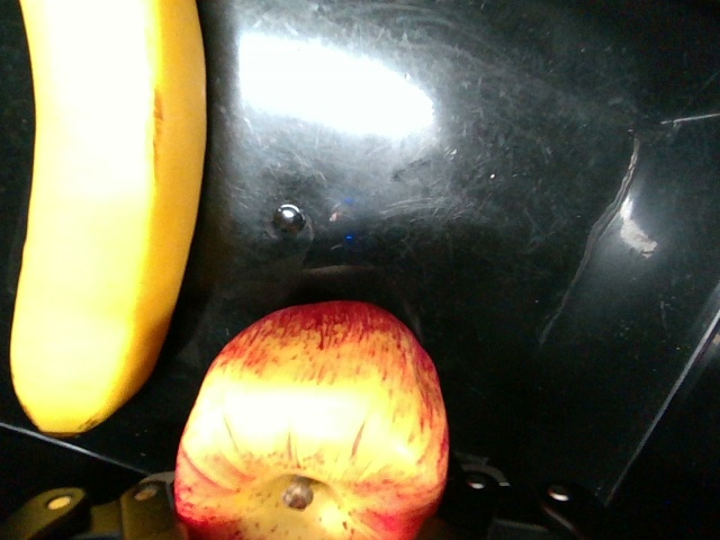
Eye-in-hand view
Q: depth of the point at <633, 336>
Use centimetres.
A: 15.3 centimetres
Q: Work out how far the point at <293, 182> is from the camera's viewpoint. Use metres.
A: 0.141 metres
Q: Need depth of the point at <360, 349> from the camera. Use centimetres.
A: 10.2 centimetres
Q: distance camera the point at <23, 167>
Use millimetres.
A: 140 millimetres
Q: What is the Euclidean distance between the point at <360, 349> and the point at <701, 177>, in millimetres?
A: 127 millimetres
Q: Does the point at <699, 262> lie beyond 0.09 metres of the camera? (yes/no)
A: Yes
